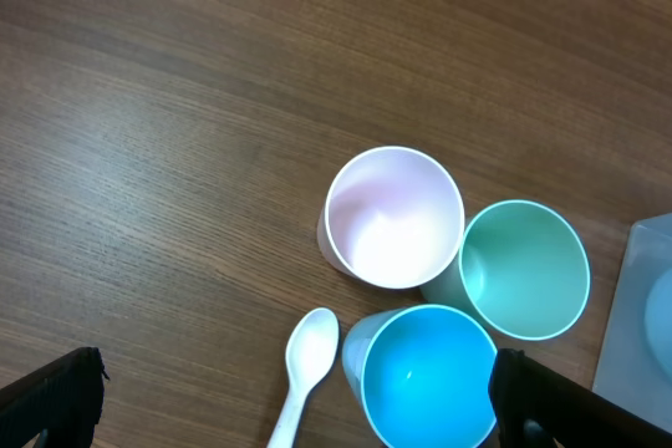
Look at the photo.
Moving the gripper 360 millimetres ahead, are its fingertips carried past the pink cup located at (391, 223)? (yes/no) Yes
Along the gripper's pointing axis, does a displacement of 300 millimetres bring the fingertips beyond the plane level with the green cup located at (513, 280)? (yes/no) Yes
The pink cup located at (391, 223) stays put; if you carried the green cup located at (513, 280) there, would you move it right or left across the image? left
